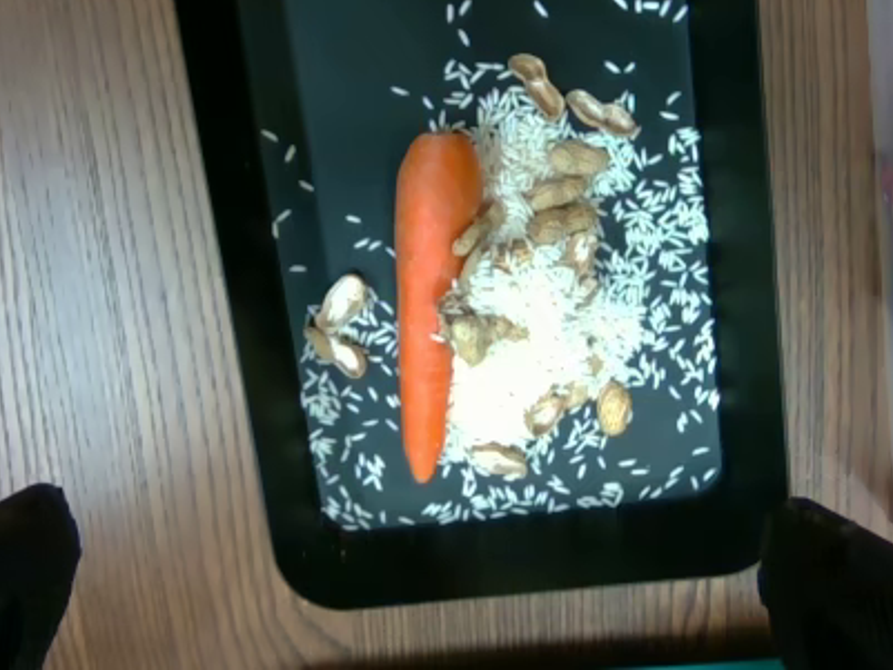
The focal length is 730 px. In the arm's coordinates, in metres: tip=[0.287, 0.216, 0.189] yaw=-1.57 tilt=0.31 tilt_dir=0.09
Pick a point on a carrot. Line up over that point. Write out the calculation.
Carrot: pixel (426, 303)
Spot straight below the gripper: (432, 298)
Offset right in the picture ≈ -0.002 m
Offset up in the picture ≈ -0.003 m
Picture right, in the arm's axes = (cos(yaw), sin(yaw)) = (cos(-1.57), sin(-1.57)) = (0.001, -1.000)
Picture up, in the arm's axes = (-sin(yaw), cos(yaw)) = (1.000, 0.001)
Move = offset right · picture right + offset up · picture up = -0.002 · (0.001, -1.000) + (-0.003) · (1.000, 0.001) = (-0.003, 0.002) m
Target = tip + move = (0.287, 0.216) + (-0.003, 0.002) = (0.284, 0.218) m
Length of the move = √((-0.003)² + 0.002²) = 0.004 m
Lined up already (within 0.02 m)? 0.004 < 0.02, so yes
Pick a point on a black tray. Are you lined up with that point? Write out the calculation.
Black tray: pixel (239, 203)
Spot straight below the gripper: (432, 298)
Offset right in the picture ≈ -0.075 m
Offset up in the picture ≈ 0.031 m
Picture right, in the arm's axes = (cos(yaw), sin(yaw)) = (cos(-1.57), sin(-1.57)) = (0.001, -1.000)
Picture up, in the arm's axes = (-sin(yaw), cos(yaw)) = (1.000, 0.001)
Move = offset right · picture right + offset up · picture up = -0.075 · (0.001, -1.000) + 0.031 · (1.000, 0.001) = (0.031, 0.075) m
Target = tip + move = (0.287, 0.216) + (0.031, 0.075) = (0.318, 0.291) m
Length of the move = √(0.031² + 0.075²) = 0.081 m
Lined up (within 0.02 m)? 0.081 ≥ 0.02, so no
